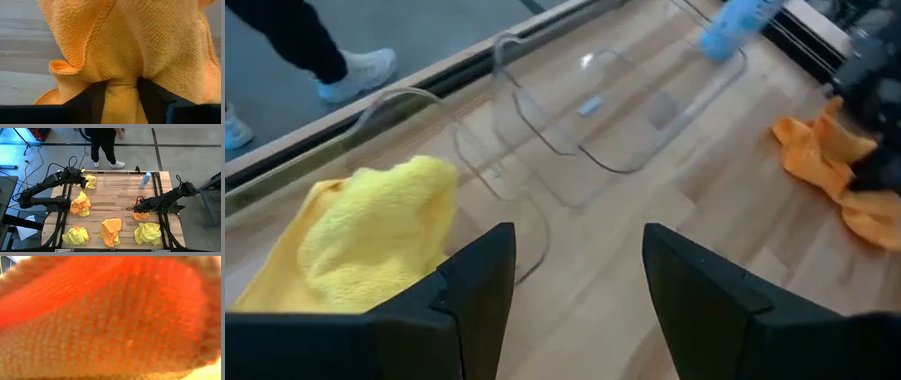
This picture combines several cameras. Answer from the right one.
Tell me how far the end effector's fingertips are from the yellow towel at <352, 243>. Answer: 21.2 centimeters
